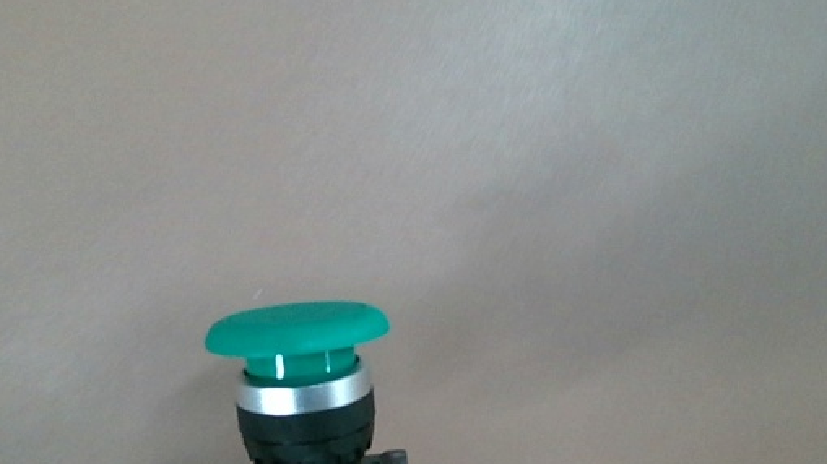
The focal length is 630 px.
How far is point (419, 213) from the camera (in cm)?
23.8
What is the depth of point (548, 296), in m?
0.24
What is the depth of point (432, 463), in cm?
25.3
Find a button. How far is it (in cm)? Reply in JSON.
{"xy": [296, 331], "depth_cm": 12.5}
